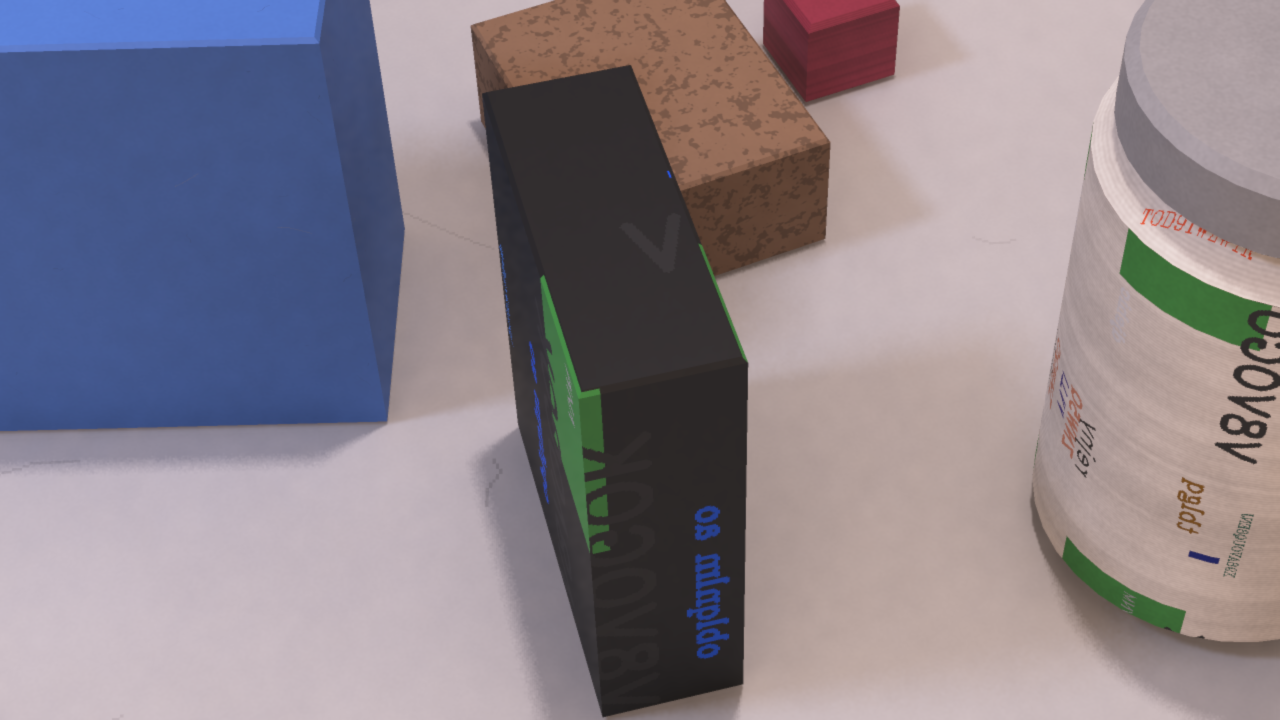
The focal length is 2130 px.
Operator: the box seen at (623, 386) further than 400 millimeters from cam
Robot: No.
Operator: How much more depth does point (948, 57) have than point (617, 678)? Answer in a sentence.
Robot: Behind point (617, 678), at a greater camera distance, sits point (948, 57), by 124 millimeters.
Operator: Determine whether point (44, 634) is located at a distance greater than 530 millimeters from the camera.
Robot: No.
